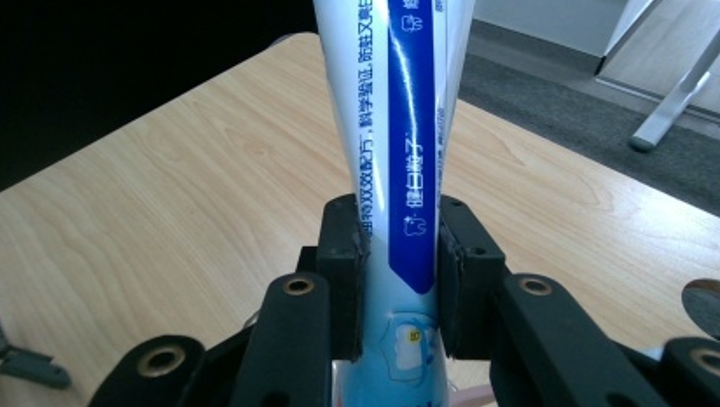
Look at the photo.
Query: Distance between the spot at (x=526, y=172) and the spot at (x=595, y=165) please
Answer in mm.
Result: Around 64 mm.
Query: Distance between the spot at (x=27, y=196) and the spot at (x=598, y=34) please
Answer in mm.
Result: Around 1616 mm.
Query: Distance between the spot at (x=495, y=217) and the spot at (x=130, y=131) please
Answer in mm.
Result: Around 412 mm.
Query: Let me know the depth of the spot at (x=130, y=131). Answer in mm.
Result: About 439 mm from the camera.
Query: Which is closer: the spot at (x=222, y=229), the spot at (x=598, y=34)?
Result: The spot at (x=222, y=229), by the look of it.
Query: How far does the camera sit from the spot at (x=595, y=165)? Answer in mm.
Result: Around 351 mm.
